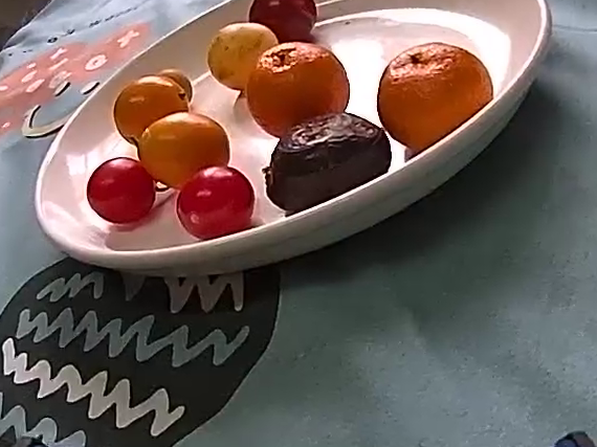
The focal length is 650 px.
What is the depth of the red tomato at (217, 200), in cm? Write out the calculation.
Actual size ≈ 3.0 cm
Edge pixels: (176, 212), (254, 191)
Size in pixels = √((254 - 176)² + (212 - 191)²) = 81 px
Depth = focal length · actual size / size in pixels = 650 · 3.0 / 81 = 24.1 cm
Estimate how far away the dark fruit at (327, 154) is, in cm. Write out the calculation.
Actual size ≈ 4.7 cm
Edge pixels: (266, 183), (382, 130)
Size in pixels = √((382 - 266)² + (183 - 130)²) = 128 px
Depth = focal length · actual size / size in pixels = 650 · 4.7 / 128 = 23.9 cm
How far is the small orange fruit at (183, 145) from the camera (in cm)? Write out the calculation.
Actual size ≈ 3.8 cm
Edge pixels: (143, 165), (222, 127)
Size in pixels = √((222 - 143)² + (165 - 127)²) = 88 px
Depth = focal length · actual size / size in pixels = 650 · 3.8 / 88 = 28.1 cm
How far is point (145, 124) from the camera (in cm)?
31.2
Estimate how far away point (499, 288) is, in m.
0.19
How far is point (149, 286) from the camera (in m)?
0.26
